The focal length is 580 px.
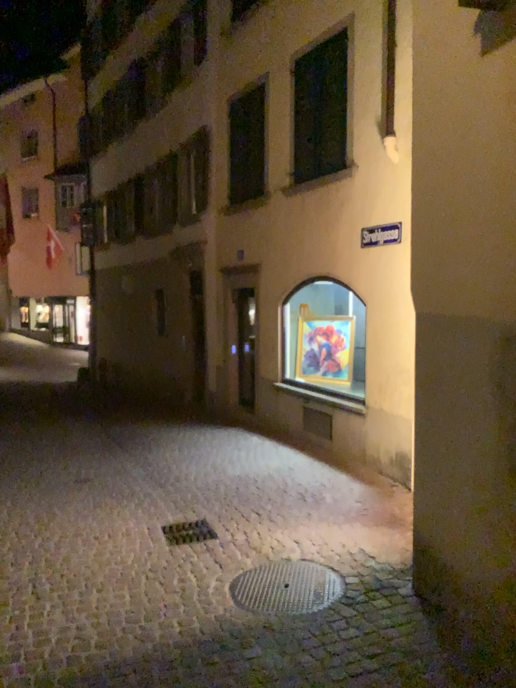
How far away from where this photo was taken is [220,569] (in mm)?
3893

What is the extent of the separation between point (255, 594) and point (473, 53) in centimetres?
324

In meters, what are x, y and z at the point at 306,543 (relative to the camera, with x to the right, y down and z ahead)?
(0.37, 1.55, 4.31)

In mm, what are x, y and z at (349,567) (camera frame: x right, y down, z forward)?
(620, 1547, 3857)

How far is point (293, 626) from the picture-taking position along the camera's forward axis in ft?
10.3

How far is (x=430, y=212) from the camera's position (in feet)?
10.6

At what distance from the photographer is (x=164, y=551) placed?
4.23 m

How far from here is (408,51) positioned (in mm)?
3387

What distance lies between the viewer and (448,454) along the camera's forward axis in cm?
314

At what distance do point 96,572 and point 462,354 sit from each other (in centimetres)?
275

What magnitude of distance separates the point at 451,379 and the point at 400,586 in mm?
1372

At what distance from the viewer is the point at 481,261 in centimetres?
283

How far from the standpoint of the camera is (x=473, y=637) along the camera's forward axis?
9.45 ft

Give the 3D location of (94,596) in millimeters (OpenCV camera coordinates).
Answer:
(-993, 1586, 3506)

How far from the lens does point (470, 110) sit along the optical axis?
2.84 m

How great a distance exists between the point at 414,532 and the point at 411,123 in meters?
2.41
